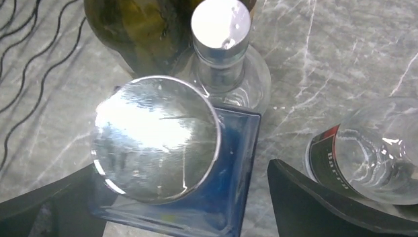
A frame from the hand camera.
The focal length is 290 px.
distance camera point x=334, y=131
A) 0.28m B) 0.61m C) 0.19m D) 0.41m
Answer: A
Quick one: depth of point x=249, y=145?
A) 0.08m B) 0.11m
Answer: B
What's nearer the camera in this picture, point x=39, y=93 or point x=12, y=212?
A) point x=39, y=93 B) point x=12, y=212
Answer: B
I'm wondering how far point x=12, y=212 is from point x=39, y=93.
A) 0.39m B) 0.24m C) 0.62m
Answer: A
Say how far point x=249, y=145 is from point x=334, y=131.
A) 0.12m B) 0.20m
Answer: B
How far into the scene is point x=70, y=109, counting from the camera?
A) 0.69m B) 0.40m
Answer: B
